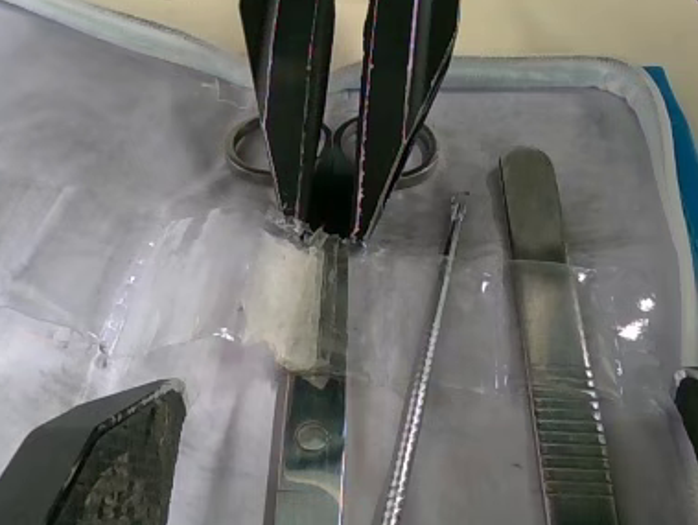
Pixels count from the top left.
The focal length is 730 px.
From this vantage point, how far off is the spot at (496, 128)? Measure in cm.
15.7 centimetres
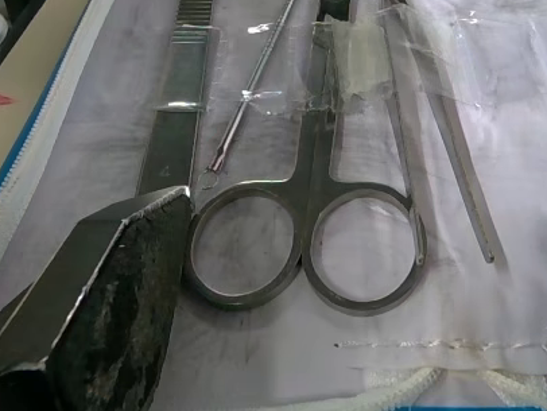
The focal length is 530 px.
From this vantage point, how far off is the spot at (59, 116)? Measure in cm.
11.6 centimetres
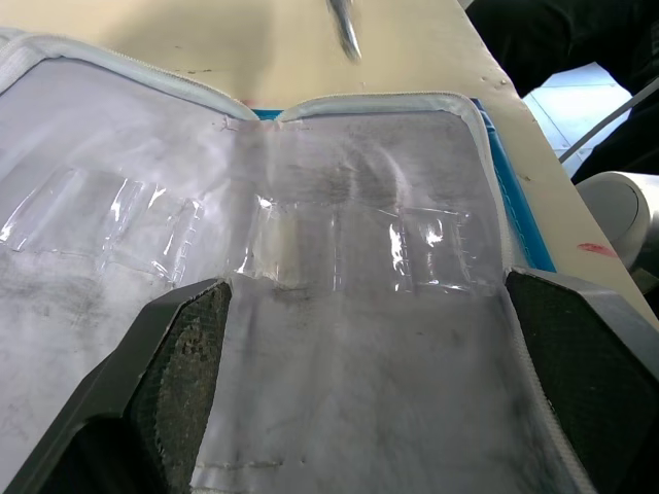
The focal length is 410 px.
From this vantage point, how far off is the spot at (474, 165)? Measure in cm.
13.7 centimetres
